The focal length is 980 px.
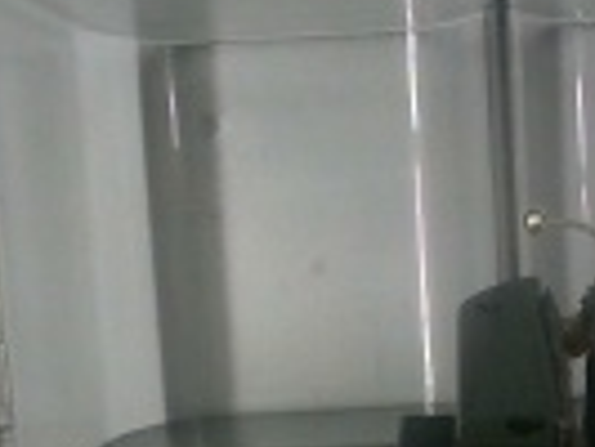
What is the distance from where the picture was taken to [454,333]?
0.495 feet

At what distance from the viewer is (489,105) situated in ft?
0.489

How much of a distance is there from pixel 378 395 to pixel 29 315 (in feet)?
0.178

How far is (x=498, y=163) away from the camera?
0.149 m

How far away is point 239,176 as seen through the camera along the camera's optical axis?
15.6 cm

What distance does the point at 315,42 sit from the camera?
0.154m

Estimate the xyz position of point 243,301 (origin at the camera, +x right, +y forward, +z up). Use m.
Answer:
(-0.008, 0.156, -0.012)

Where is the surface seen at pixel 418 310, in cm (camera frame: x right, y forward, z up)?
(1.9, 15.2, -1.4)

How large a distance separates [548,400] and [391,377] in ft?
0.223

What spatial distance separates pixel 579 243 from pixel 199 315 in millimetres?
61

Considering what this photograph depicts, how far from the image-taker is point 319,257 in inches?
6.07

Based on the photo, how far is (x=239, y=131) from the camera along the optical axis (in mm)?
156

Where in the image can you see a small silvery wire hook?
(539, 221)

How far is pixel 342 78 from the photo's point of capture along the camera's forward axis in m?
0.153
